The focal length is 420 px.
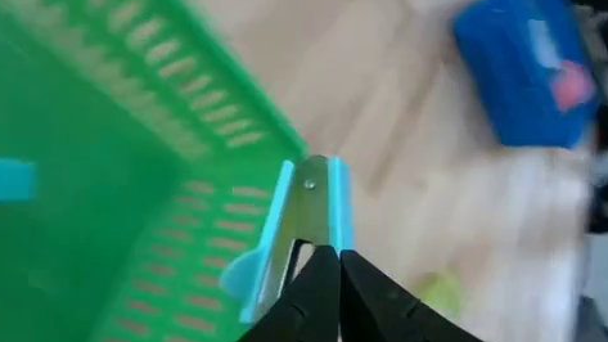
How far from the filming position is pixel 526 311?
1.228ft

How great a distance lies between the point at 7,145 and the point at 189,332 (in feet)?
0.296

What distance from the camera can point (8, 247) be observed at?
13.5 cm

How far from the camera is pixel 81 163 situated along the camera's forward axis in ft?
0.513

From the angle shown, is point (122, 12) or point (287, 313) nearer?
point (287, 313)

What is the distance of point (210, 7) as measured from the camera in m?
0.216

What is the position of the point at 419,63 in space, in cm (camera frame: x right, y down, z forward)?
(9.3, -8.6, 34.0)

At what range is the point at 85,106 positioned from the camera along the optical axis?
0.528 ft

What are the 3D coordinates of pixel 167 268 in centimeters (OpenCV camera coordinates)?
(-5.4, 3.8, 16.1)

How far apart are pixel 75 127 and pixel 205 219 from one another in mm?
60

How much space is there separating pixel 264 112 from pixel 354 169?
0.121 metres

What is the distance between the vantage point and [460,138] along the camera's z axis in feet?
1.182

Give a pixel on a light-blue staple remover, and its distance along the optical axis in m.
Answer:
(302,210), 0.133 m

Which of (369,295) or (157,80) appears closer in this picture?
(369,295)

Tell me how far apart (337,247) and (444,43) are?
314 millimetres

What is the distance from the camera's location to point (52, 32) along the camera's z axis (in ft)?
0.514

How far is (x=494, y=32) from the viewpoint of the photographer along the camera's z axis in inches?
13.59

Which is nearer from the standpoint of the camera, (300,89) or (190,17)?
(190,17)
